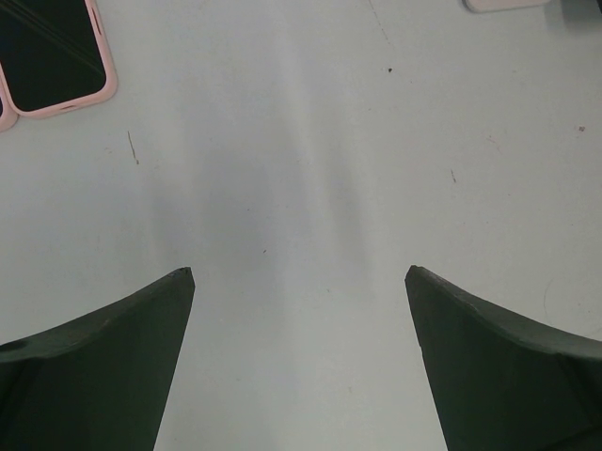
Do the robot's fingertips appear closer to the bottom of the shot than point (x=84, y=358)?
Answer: No.
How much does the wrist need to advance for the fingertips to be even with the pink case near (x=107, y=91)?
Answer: Roughly 159 millimeters.
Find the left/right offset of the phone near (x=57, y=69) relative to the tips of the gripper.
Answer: Left: 171 millimeters.
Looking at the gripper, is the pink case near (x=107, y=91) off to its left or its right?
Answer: Left.
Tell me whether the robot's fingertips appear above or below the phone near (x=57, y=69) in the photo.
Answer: Below.
